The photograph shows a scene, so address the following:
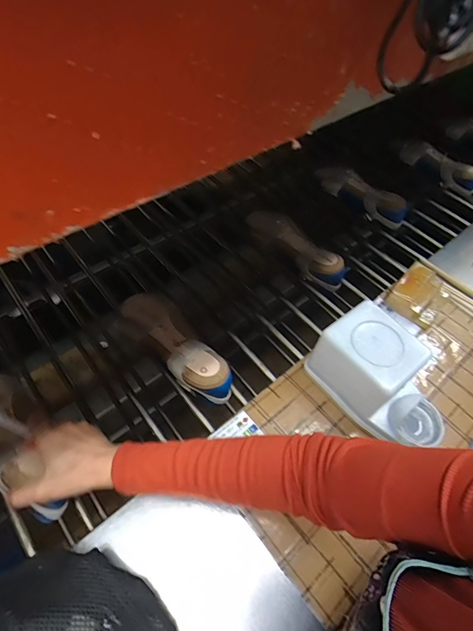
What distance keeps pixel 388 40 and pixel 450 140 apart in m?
1.262

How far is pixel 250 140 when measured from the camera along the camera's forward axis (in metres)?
0.187

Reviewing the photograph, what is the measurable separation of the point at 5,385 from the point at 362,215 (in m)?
0.777

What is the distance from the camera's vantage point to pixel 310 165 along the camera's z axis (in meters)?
0.838

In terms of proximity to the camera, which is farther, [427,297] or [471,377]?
[427,297]

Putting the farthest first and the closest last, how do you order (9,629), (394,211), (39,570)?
(394,211) → (39,570) → (9,629)

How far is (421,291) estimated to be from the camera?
1.950ft

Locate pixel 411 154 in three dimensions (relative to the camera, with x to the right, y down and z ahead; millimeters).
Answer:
(461, -424, 917)

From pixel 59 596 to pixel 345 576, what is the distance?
0.944 ft

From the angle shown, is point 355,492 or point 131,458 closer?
point 355,492

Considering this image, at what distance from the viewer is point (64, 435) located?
0.392 m

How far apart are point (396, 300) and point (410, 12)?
45.8cm

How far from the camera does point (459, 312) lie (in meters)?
0.610

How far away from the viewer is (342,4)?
0.532 feet

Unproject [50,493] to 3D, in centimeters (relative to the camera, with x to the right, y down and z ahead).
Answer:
(-19.6, 18.8, 36.7)

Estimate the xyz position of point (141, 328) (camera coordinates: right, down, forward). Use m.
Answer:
(-0.144, 0.019, 0.527)

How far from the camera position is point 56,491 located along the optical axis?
367 millimetres

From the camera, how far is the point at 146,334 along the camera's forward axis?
521mm

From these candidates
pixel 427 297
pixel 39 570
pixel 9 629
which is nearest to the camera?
pixel 9 629

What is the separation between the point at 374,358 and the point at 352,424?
111 millimetres

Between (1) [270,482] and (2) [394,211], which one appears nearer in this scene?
(1) [270,482]

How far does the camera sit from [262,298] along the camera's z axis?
99.4 cm

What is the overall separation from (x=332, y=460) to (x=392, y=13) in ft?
1.039
